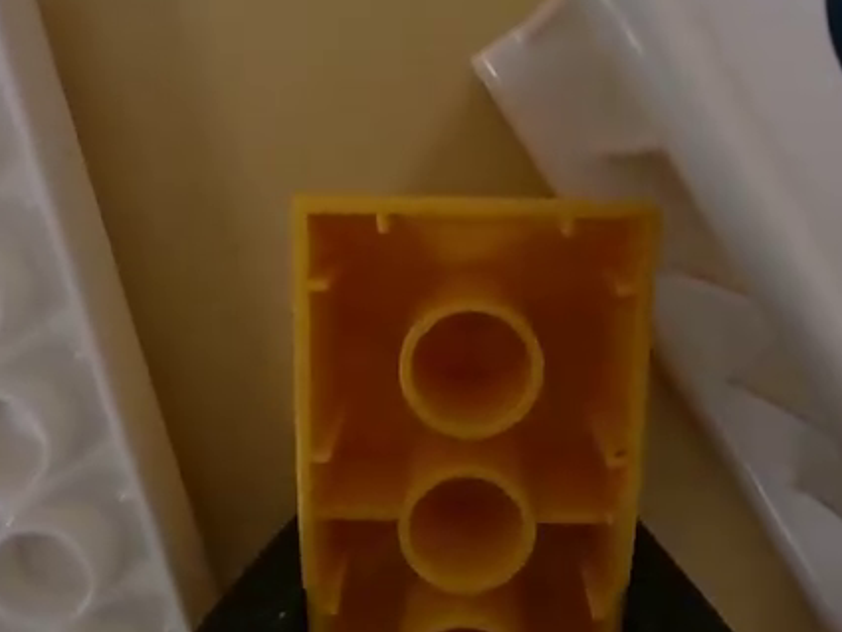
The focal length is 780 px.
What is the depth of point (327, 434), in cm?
8.0
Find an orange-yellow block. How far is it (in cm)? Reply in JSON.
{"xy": [476, 331], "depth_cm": 8.1}
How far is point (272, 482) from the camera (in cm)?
9.8
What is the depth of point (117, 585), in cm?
8.9
